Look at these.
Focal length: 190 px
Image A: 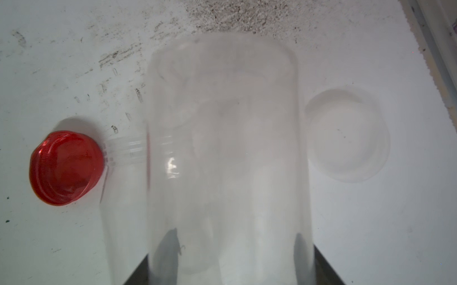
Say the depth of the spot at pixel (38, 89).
0.195 metres.
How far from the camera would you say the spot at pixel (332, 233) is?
0.173 metres.
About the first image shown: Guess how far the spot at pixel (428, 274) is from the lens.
0.167 metres.
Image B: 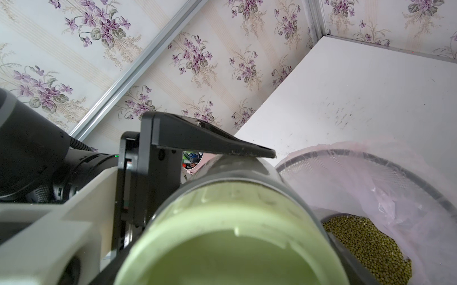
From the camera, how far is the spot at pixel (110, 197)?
0.123 metres.
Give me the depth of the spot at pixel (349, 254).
0.075 metres.
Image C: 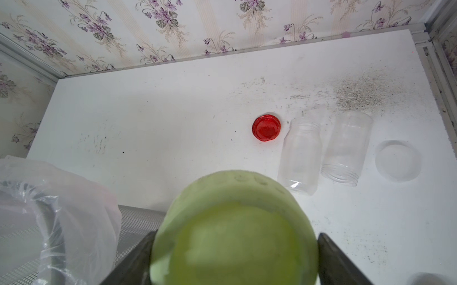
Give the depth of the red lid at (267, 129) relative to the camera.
0.433 metres.
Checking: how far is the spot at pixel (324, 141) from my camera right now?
0.393 metres.
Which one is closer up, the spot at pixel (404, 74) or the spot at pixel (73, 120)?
The spot at pixel (404, 74).
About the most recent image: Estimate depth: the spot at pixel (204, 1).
0.455 metres.
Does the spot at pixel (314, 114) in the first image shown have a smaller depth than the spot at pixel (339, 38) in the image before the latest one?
Yes.
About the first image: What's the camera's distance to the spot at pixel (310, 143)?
0.173 metres.
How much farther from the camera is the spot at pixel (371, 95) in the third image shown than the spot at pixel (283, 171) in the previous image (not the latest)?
0.123 metres.
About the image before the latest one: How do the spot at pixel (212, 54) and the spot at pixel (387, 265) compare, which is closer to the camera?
The spot at pixel (387, 265).
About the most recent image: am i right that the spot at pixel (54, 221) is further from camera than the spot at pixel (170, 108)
No.
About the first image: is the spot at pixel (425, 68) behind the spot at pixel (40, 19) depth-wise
No.
